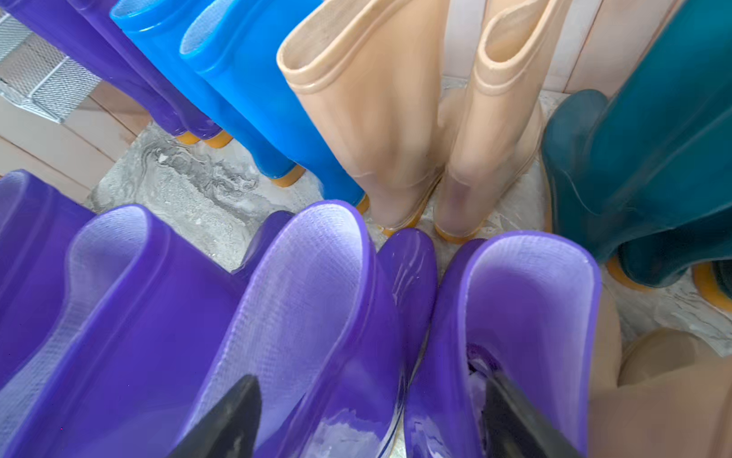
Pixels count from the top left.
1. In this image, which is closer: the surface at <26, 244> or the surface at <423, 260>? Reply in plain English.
Comparing the surface at <26, 244> with the surface at <423, 260>, the nearer to the camera is the surface at <26, 244>.
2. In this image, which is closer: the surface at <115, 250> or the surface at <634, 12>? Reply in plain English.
Comparing the surface at <115, 250> with the surface at <634, 12>, the nearer to the camera is the surface at <115, 250>.
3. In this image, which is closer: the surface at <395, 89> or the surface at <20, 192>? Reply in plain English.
Comparing the surface at <395, 89> with the surface at <20, 192>, the nearer to the camera is the surface at <20, 192>.
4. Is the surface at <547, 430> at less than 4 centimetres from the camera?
No
